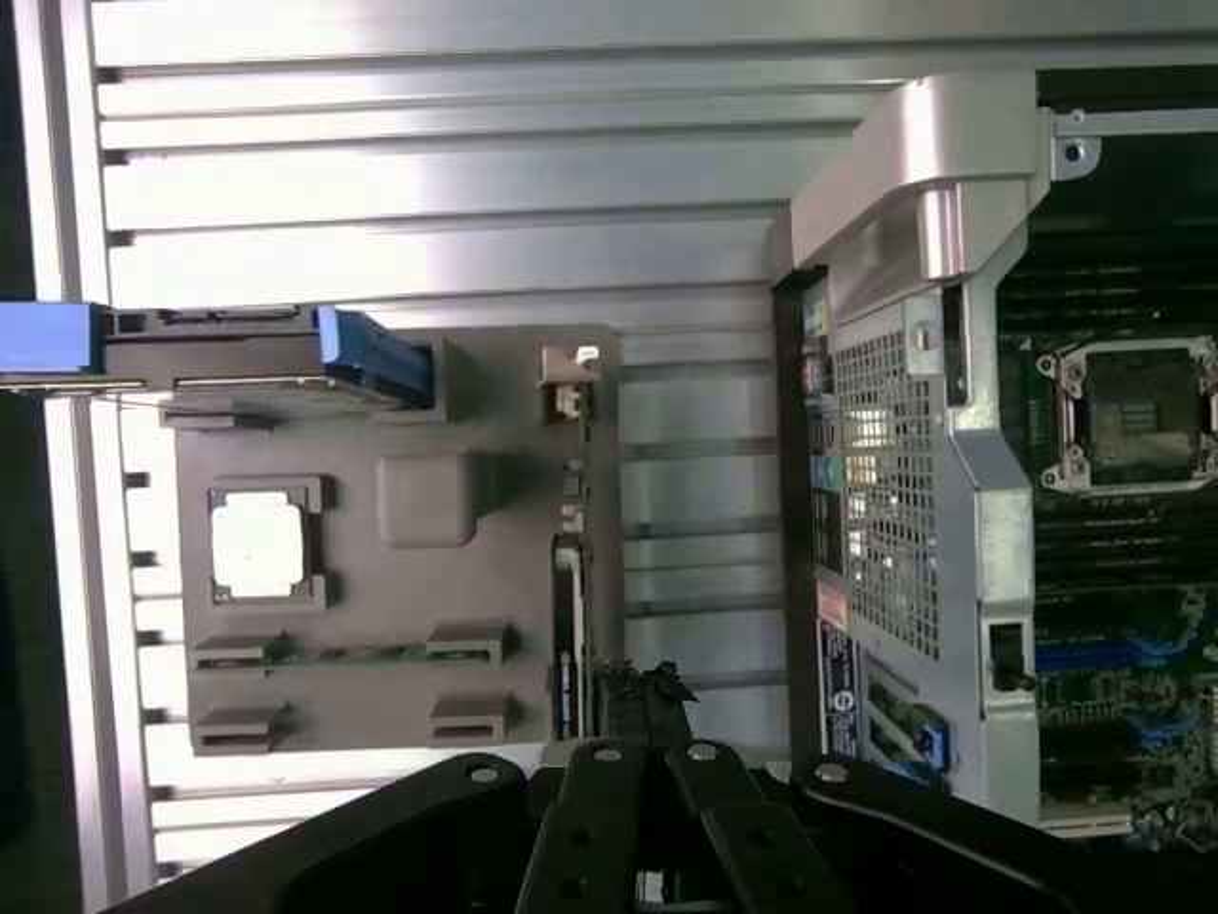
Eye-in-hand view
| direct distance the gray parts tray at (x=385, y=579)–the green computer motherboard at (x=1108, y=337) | 14.8 in |
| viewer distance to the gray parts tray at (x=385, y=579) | 14.7 in |
